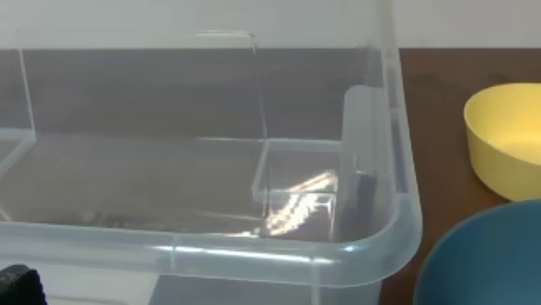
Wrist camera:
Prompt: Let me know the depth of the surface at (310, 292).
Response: Looking through the camera, the surface at (310, 292) is about 18.6cm away.

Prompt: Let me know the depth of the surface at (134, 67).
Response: Looking through the camera, the surface at (134, 67) is about 40.6cm away.

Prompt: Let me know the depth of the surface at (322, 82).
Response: Looking through the camera, the surface at (322, 82) is about 37.9cm away.

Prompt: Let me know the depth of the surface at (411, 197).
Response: Looking through the camera, the surface at (411, 197) is about 18.2cm away.

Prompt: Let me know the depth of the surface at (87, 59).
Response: Looking through the camera, the surface at (87, 59) is about 40.9cm away.

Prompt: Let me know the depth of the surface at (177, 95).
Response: Looking through the camera, the surface at (177, 95) is about 41.2cm away.

